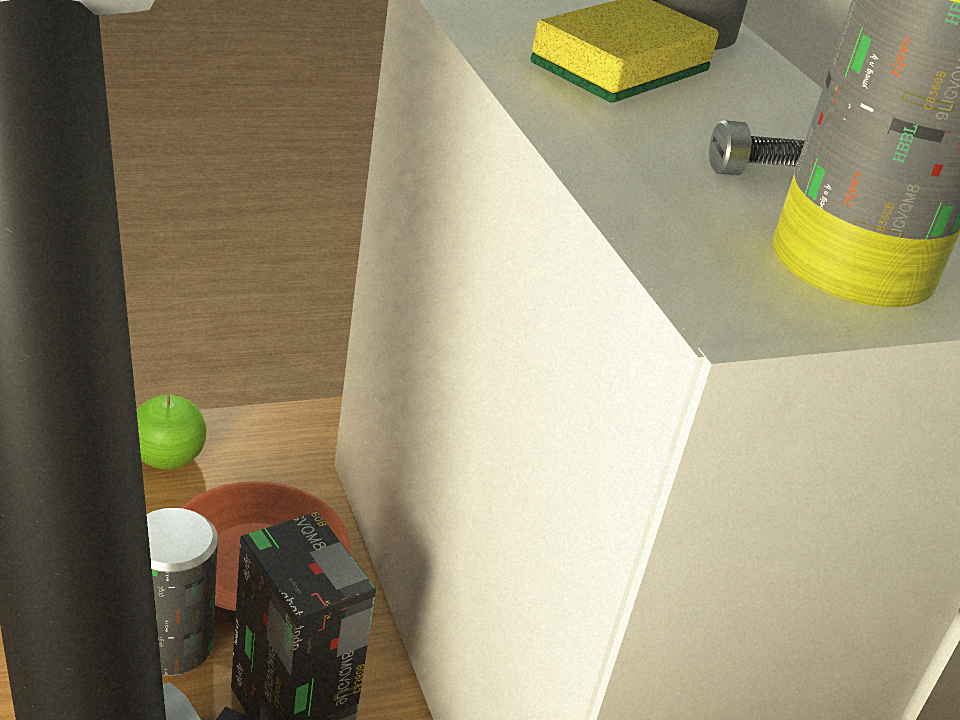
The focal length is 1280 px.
Need depth of the surface at (290, 375) from the camera.
Roughly 2582 millimeters
Work out how far the box at pixel (300, 623) is from the camera's viewpoint.
Roughly 845 millimeters
Is distance camera to the sponge at pixel (623, 47) smaller than 400 millimeters? Reply YES or NO.
NO
